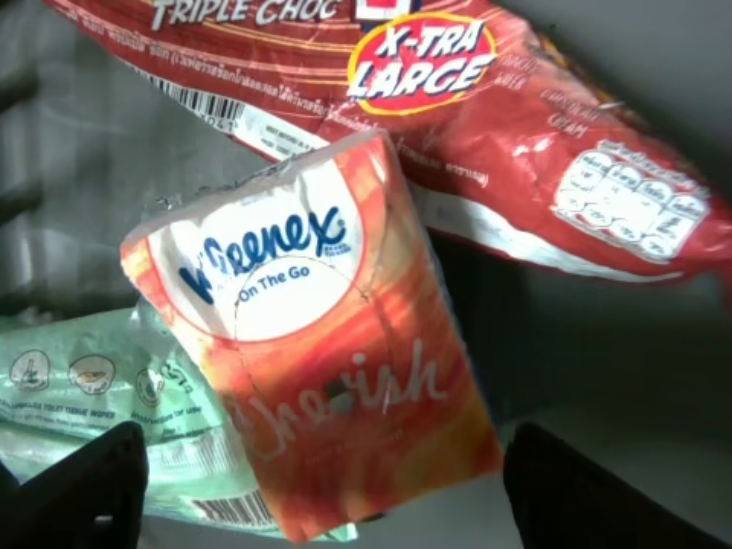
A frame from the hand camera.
Input: If you stood facing the lens, would the mint-green packet at (81,374) be on your right compared to the orange packet at (281,272)?
Output: yes
Input: If the arm must stay on the far side of the mint-green packet at (81,374) from the orange packet at (281,272), which side of the mint-green packet at (81,374) should it be on, left or right?
Output: left
Input: Cropping slivers off the image's upper edge, which object is lost sooner, the orange packet at (281,272) or the mint-green packet at (81,374)?
Output: the orange packet
Input: If pixel size alone were used to judge real size, would that method underestimate or overestimate the mint-green packet at (81,374) relative to the orange packet at (281,272)?
Output: underestimate
